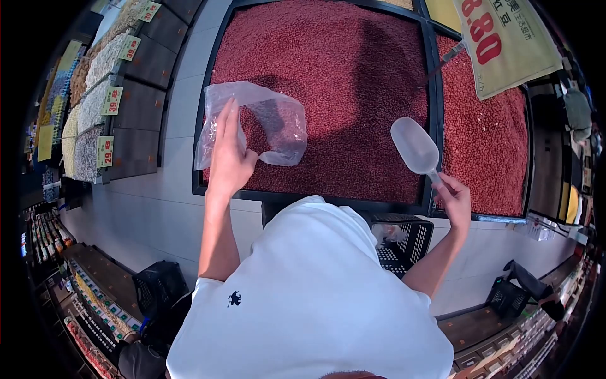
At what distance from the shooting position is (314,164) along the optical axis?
0.524m

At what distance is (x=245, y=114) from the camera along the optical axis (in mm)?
476

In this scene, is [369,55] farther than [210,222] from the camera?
Yes

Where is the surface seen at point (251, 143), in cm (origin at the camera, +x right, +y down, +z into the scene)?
(-17.5, -16.3, 49.7)

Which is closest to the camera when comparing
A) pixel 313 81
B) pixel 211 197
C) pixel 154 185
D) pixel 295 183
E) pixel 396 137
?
pixel 211 197

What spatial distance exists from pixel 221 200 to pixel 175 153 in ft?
6.315

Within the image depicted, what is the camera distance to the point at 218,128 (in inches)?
11.07

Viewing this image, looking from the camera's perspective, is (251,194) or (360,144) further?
(251,194)

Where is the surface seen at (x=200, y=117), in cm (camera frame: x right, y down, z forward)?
(-39.1, -28.7, 52.8)

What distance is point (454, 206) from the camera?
13.65 inches

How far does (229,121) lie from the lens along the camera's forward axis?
0.917 ft

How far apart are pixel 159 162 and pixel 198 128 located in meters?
1.780

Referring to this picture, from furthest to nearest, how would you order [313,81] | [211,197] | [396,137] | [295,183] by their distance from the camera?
[295,183], [396,137], [313,81], [211,197]

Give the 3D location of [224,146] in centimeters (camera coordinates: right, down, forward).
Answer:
(-14.4, -8.9, 27.6)

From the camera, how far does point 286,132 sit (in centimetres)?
47.2

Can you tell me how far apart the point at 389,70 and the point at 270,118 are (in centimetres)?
38.8

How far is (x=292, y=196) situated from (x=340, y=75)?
37.2 cm

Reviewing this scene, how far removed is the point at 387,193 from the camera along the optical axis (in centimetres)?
57.9

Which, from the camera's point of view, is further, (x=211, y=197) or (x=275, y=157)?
(x=275, y=157)

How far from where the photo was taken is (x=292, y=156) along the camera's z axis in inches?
19.00

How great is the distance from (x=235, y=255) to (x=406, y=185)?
21.08 inches

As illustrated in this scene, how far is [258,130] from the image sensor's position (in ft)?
1.595

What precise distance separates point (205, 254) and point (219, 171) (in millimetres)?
171
